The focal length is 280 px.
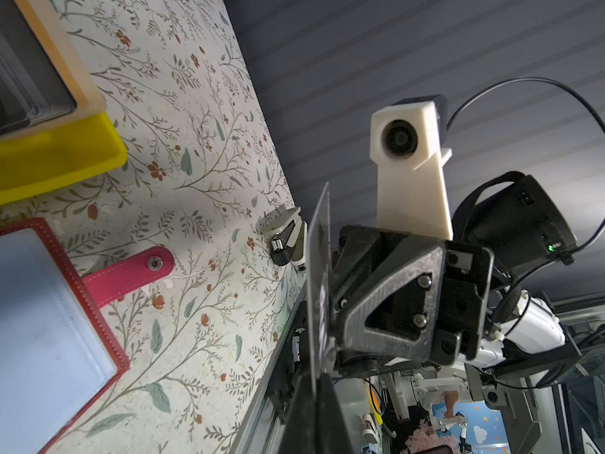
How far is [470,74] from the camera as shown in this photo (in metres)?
0.545

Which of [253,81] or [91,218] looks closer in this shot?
[91,218]

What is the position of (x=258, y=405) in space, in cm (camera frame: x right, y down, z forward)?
(-5.0, 19.1, 31.8)

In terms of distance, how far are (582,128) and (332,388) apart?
0.730m

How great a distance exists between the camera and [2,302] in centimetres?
14.1

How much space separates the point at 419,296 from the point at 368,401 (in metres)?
0.752

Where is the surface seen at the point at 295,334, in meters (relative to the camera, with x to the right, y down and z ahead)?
(-0.011, 0.156, 0.430)

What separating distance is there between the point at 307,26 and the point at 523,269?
58.8 cm

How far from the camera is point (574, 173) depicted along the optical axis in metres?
0.545

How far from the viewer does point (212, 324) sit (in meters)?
0.287

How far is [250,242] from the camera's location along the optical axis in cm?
40.6

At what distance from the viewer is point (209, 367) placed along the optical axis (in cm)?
26.6

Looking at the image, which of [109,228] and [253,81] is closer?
[109,228]

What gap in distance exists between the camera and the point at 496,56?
52.8cm

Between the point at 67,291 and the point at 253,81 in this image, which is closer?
the point at 67,291

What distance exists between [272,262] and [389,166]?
31.5cm

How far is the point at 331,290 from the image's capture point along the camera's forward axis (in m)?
0.130

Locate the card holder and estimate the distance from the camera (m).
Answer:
(93, 310), 0.180 m
